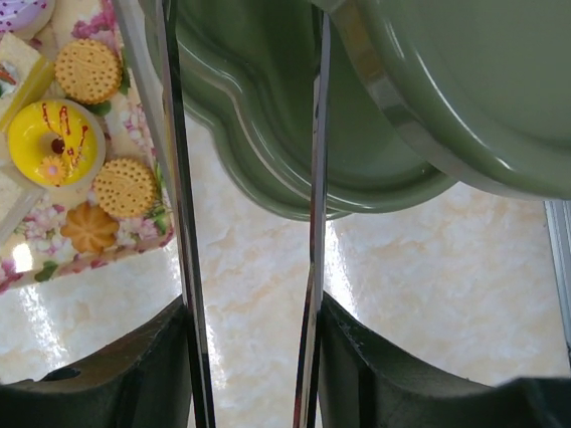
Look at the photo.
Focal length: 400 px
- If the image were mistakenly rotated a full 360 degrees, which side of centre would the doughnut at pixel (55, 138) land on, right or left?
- left
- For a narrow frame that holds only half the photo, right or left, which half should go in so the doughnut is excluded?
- right
